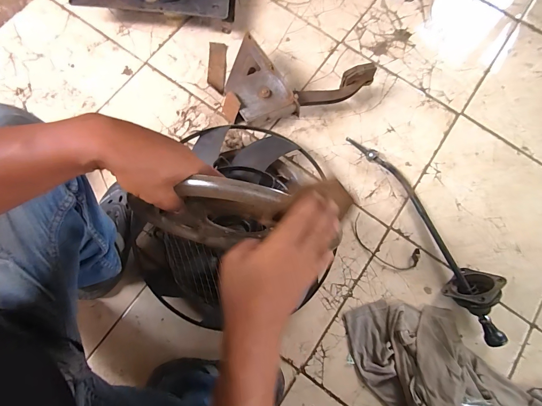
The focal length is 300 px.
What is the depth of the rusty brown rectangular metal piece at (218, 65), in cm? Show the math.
Edge pixels: (222, 43), (219, 93)
Actual span ≈ 14.5 cm
Apparent span = √((222 − 219)² + (93 − 43)²) = 50 px
Depth = focal length × actual span ÷ apparent span = 300 × 14.5 ÷ 50 = 87.0 cm
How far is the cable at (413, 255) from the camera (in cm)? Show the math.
Edge pixels: (351, 224), (417, 264)
Actual span ≈ 19.7 cm
Apparent span = √((417 − 351)² + (264 − 224)²) = 77 px
Depth = focal length × actual span ÷ apparent span = 300 × 19.7 ÷ 77 = 76.8 cm
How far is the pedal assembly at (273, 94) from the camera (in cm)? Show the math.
Edge pixels: (238, 50), (372, 83)
Actual span ≈ 36.9 cm
Apparent span = √((372 − 238)² + (83 − 50)²) = 138 px
Depth = focal length × actual span ÷ apparent span = 300 × 36.9 ÷ 138 = 80.2 cm
